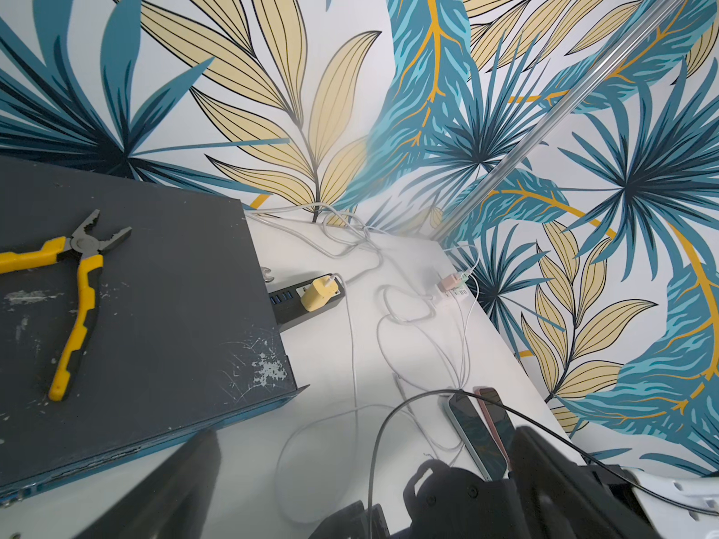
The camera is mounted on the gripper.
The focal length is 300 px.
From the camera's viewpoint, the farther of point (667,225) and point (446,82) is point (667,225).
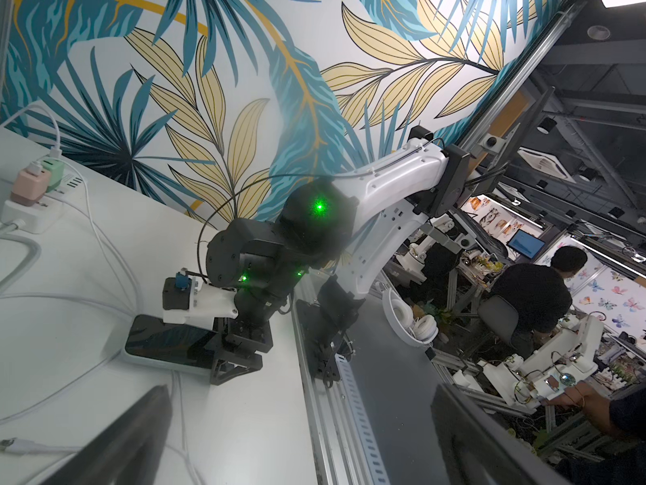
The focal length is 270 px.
From the camera's viewpoint, the farther of point (327,251) and point (485,433) is point (327,251).
